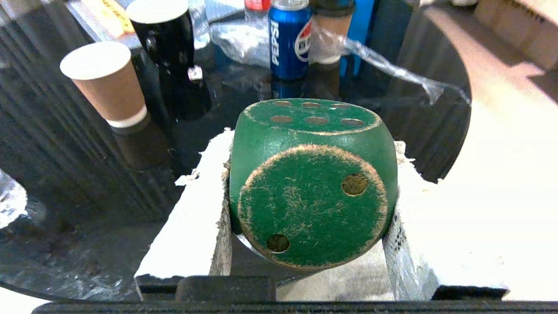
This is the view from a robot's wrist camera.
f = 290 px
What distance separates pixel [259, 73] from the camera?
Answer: I'd say 0.494 m.
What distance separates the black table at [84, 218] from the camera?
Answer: I'd say 0.323 m.
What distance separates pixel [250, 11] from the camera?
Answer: I'd say 0.519 m.
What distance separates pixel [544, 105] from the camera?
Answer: I'd say 1.088 m.
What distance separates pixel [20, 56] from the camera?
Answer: I'd say 0.539 m.
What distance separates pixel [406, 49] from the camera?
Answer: I'd say 0.542 m.
